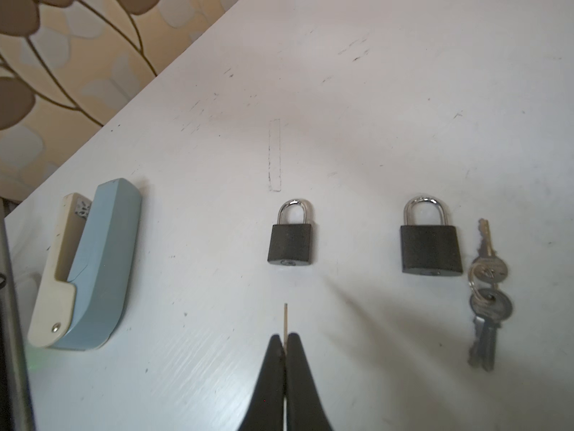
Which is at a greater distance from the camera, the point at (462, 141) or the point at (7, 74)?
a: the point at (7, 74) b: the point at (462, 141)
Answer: a
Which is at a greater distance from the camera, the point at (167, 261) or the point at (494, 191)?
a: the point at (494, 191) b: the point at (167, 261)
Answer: b
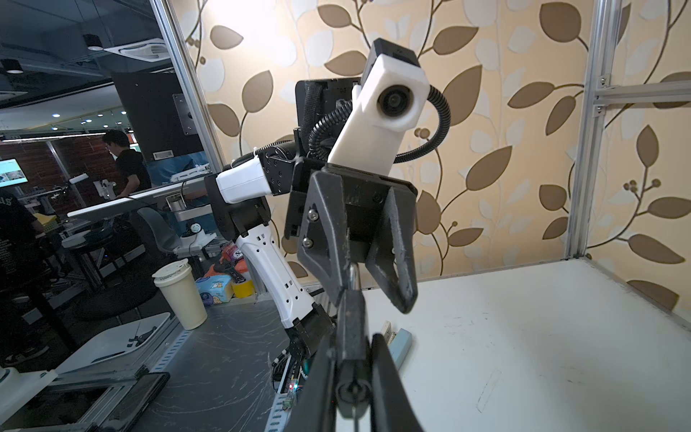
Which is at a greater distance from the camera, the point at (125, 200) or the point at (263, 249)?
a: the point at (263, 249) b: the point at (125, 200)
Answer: b
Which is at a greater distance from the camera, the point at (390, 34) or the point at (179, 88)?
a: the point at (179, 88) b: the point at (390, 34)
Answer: a
